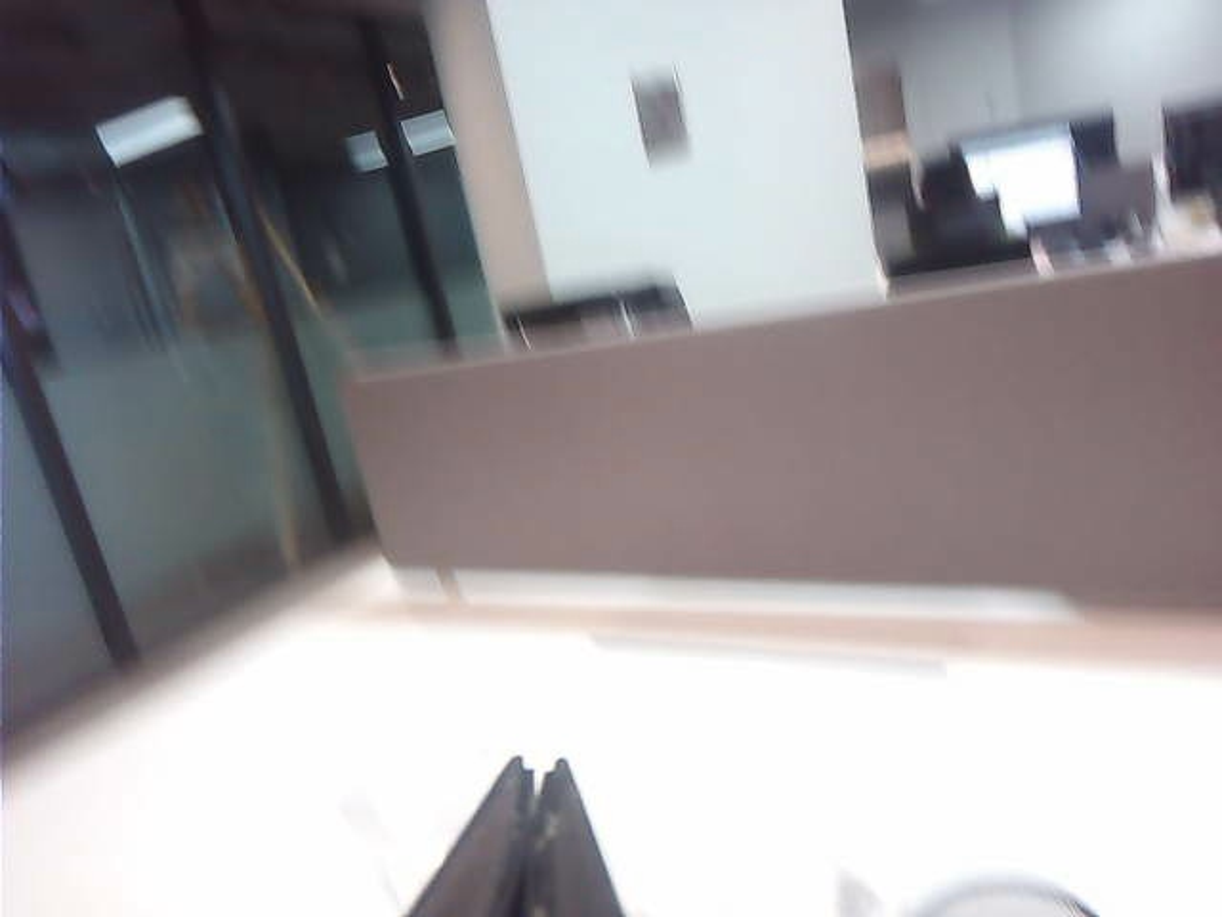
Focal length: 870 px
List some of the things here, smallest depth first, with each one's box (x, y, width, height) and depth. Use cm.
1. brown desk partition: [348, 256, 874, 350], 78.5 cm
2. black office chair: [888, 153, 143, 124], 307.5 cm
3. computer monitor: [960, 122, 121, 117], 346.6 cm
4. computer monitor: [1069, 113, 50, 63], 360.1 cm

